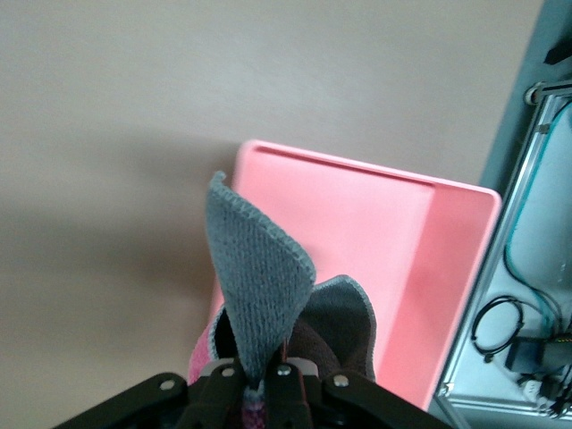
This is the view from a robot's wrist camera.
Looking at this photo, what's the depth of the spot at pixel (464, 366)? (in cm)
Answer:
Its depth is about 138.1 centimetres.
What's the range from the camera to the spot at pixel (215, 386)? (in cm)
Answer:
It's 10.9 centimetres away.
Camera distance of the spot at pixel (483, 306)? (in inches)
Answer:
The depth is 51.9 inches.
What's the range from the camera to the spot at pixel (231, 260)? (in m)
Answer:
0.133 metres.
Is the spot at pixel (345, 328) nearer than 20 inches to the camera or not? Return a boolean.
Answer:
True
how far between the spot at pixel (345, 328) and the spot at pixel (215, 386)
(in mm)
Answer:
Close to 124 millimetres.
